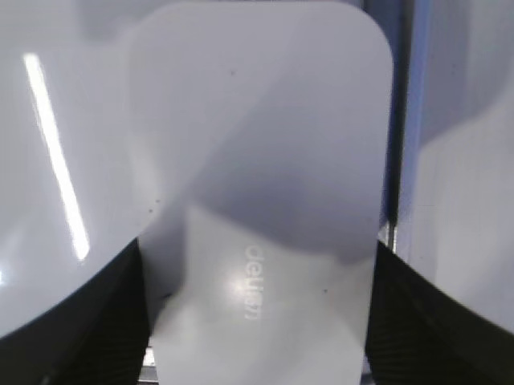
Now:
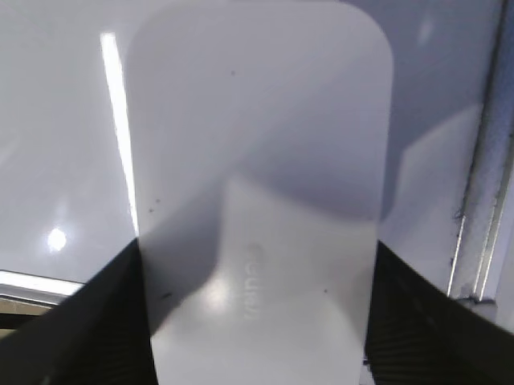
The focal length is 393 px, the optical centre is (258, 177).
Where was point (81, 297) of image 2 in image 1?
on the gripper
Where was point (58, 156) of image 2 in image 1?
out of view
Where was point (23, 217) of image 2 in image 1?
out of view
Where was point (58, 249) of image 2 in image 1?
out of view
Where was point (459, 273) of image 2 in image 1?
hidden
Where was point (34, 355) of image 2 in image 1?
on the gripper
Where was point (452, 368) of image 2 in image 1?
on the gripper
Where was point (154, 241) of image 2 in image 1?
moved
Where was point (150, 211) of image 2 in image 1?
moved
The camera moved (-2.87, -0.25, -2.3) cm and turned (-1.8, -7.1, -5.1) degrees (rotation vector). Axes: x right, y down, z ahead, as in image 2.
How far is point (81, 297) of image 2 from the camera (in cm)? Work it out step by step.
Match in image 1: it moves with the camera, so can't triangulate
Depth by eye: about 8.2 cm
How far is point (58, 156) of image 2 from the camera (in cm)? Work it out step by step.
Match in image 1: out of view, so can't triangulate
Depth by eye: about 19.4 cm
